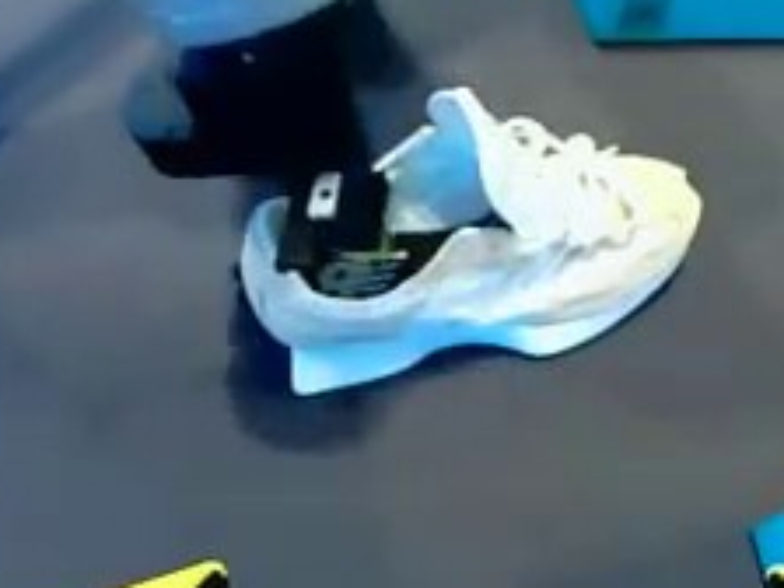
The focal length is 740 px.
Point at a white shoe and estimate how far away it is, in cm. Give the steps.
Location: (572, 229)
Edges: (413, 133), (526, 351)
Size in the image = sqrt((526 - 413)^2 + (351 - 133)^2) = 246 px
Real size: about 14.8 cm
Distance = focal length * real size / size in the image = 740 * 14.8 / 246 = 44.5 cm
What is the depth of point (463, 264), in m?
0.396
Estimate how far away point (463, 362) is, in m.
0.458
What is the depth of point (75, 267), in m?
0.475
